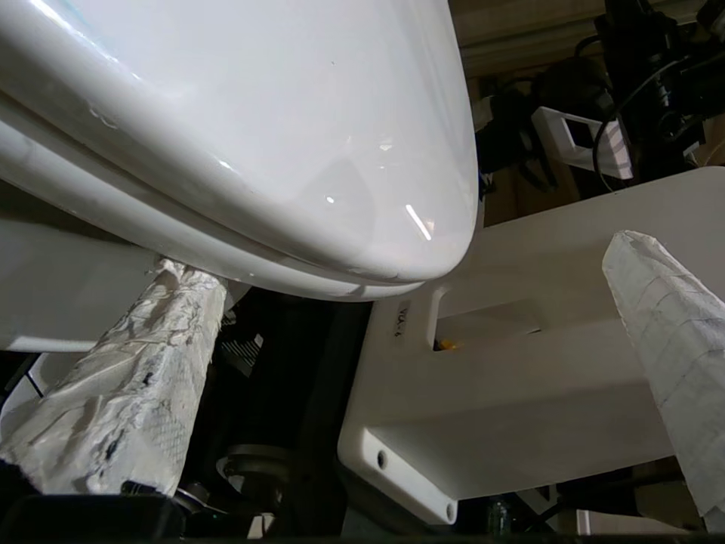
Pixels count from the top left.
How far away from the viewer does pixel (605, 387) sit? around 0.253 meters
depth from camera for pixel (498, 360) around 0.297 meters
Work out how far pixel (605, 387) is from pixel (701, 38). around 0.430 meters
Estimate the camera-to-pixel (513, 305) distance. around 0.361 meters
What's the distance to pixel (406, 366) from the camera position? around 0.329 meters
